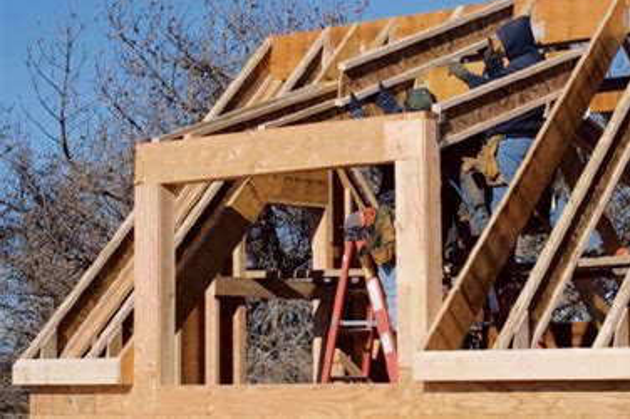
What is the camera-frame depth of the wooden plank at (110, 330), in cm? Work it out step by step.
Edges: (134, 295), (86, 358)
Physical size parallel to the image plane ≈ 47.0 cm
Size in the image = √((134 − 86)² + (358 − 295)²) = 79 px
Focal length ≈ 1690 px
Depth = focal length × physical size ÷ size in the image = 1690 × 47.0 ÷ 79 = 1005.4 cm
